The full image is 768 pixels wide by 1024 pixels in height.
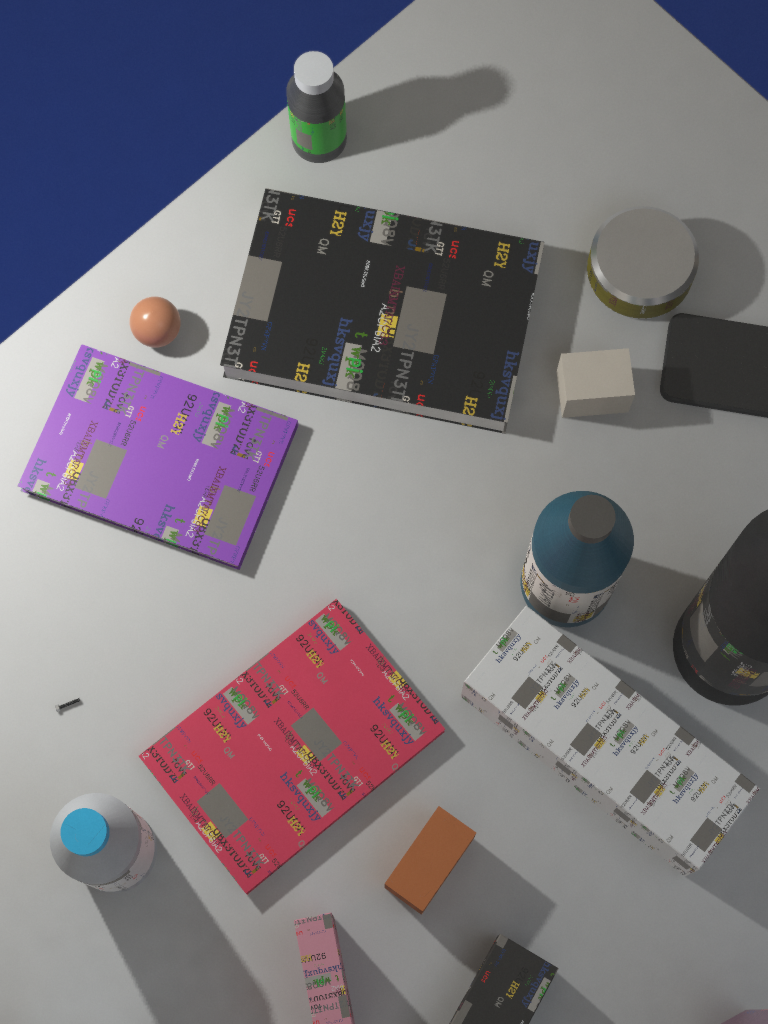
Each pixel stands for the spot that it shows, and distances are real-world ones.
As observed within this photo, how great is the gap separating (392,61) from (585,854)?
66.6cm

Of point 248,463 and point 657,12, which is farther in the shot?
point 657,12

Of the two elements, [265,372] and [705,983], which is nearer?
[705,983]

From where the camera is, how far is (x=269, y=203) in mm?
1360

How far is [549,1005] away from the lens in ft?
3.973

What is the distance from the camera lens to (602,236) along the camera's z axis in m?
1.341

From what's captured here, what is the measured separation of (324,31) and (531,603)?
1209mm

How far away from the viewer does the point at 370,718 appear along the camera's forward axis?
1.257 m

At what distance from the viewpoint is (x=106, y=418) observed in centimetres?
132.3

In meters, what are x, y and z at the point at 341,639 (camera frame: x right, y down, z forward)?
(-0.032, 0.095, 1.274)

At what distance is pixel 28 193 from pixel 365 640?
1125mm

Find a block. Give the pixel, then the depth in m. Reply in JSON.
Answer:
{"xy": [595, 383], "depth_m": 1.302}

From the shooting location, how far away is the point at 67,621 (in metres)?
1.291

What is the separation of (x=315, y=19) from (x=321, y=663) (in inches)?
48.89

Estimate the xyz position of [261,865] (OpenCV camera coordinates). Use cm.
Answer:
(-8.8, 25.4, 122.7)

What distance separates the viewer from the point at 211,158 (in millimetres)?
2192

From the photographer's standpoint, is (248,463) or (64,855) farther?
(248,463)

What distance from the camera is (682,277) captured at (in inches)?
52.41

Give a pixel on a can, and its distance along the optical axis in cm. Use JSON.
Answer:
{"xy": [642, 262], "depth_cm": 133.5}
